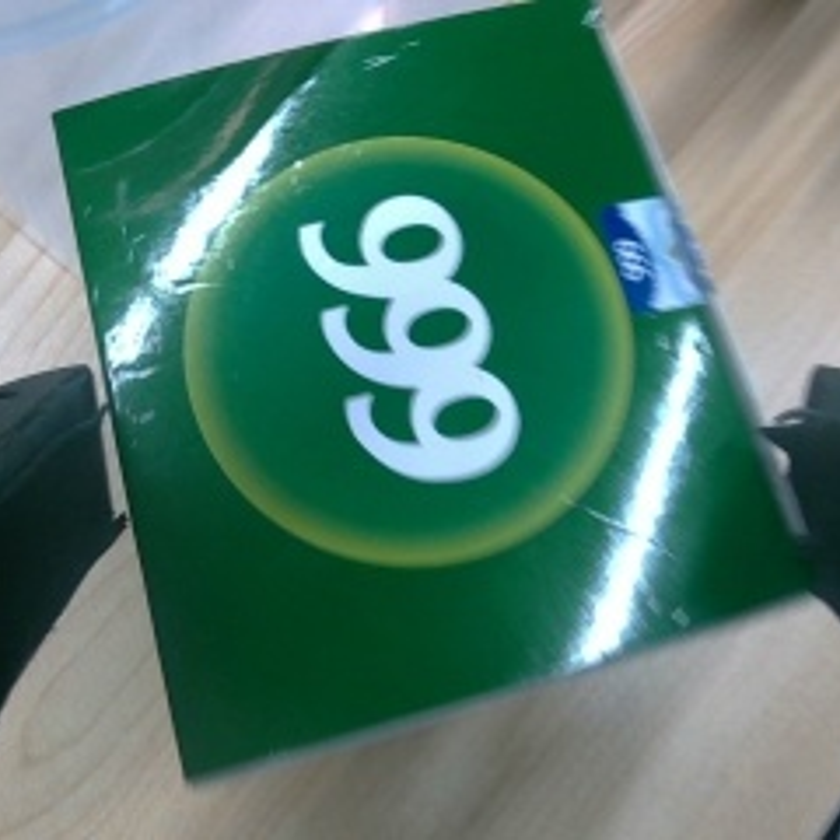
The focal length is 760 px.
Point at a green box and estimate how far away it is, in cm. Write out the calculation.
Pixel: (449, 484)
Opposite edges: (119, 447), (702, 282)
Size in the image = sqrt((702 - 119)**2 + (447 - 282)**2) = 606 px
True size ~ 7.5 cm
Distance from the camera = focal length * true size / size in the image = 760 * 7.5 / 606 = 9.4 cm
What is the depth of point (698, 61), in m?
0.192
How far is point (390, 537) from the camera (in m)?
0.088
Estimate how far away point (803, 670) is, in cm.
15.8
